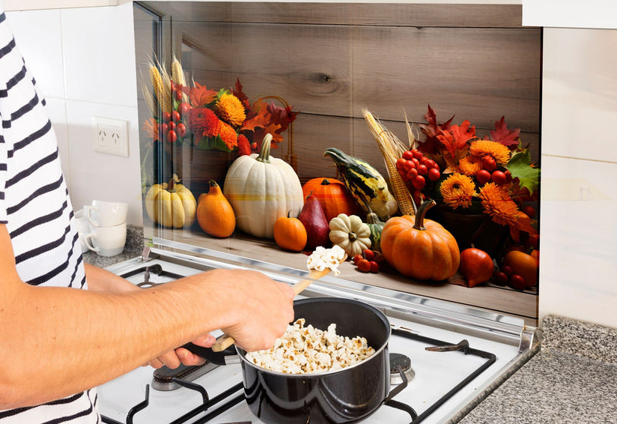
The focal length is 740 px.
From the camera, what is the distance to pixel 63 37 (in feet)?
5.46

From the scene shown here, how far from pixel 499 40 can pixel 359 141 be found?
29 cm

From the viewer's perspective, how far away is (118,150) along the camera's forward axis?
5.43 ft

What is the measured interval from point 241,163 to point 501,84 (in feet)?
1.75

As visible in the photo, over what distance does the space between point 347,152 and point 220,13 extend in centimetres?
37

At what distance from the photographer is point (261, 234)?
1435mm

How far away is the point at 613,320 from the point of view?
113 centimetres

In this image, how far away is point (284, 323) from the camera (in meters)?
0.69

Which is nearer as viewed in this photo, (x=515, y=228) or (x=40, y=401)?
(x=40, y=401)

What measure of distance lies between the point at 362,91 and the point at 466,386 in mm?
512

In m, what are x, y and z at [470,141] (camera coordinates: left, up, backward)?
(-0.26, 0.11, -1.17)

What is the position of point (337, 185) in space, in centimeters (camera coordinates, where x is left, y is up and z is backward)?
(-5, 5, -132)

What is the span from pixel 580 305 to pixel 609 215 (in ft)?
0.51

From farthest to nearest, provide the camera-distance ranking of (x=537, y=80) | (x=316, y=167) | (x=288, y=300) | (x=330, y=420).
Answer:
(x=316, y=167)
(x=537, y=80)
(x=330, y=420)
(x=288, y=300)

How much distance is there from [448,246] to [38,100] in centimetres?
78

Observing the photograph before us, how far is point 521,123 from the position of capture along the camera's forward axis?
1128 mm

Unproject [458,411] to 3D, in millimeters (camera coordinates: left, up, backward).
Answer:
(-202, -269, -999)

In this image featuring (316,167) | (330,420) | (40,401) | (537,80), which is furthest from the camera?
(316,167)

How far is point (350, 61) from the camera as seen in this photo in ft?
4.14

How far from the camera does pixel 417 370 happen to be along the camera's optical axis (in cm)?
114

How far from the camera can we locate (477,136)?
116cm

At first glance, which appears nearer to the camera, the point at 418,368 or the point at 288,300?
the point at 288,300
